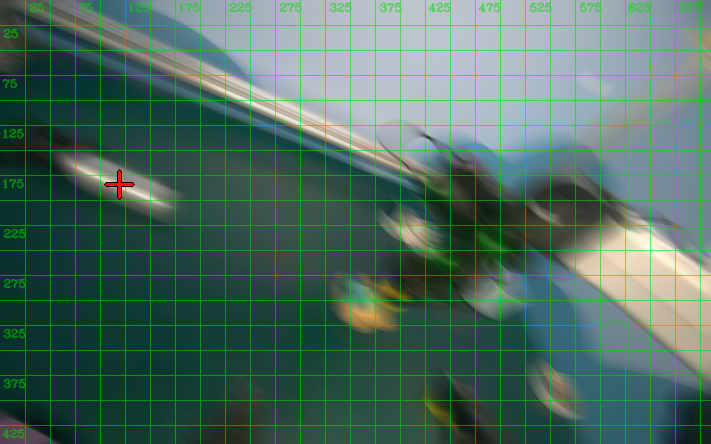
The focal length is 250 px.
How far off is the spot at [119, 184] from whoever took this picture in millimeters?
Around 312 millimeters.

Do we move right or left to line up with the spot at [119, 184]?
From what I can see, left.

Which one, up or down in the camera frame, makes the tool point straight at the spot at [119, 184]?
Move up in the image.

